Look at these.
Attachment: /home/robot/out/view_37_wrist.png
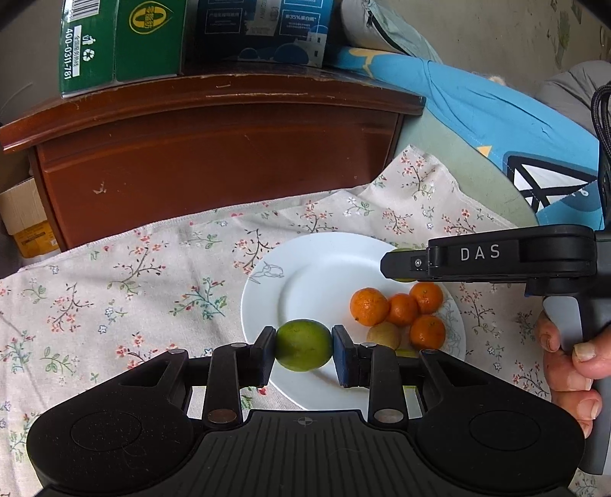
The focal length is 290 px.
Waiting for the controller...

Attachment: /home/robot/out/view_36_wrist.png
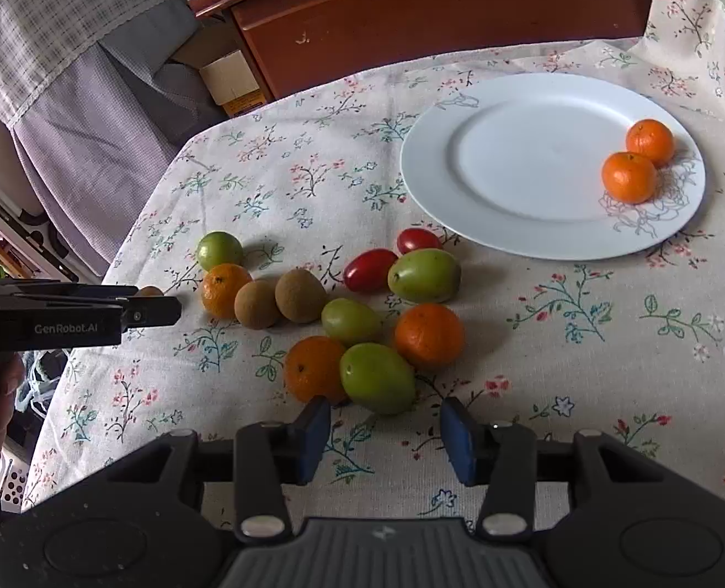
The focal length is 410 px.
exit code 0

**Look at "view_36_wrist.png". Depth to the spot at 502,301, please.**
It's 190 millimeters away.

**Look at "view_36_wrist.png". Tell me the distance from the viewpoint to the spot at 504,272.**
It's roughly 199 millimeters from the lens.

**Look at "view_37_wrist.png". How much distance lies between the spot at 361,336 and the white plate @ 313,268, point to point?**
I get 83 millimeters.

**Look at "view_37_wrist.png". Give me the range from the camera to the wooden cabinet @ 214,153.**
The camera is 263 millimeters from the wooden cabinet @ 214,153.

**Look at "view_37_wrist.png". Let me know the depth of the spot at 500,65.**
757 millimeters.

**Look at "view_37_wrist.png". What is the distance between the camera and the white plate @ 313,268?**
Roughly 277 millimeters from the viewpoint.

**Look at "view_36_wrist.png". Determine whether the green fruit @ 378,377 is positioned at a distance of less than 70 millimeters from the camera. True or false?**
False

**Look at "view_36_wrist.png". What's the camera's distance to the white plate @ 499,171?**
Depth: 244 millimeters.

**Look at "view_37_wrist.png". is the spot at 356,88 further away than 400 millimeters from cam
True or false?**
False

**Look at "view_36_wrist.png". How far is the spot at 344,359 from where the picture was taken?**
I'd say 168 millimeters.

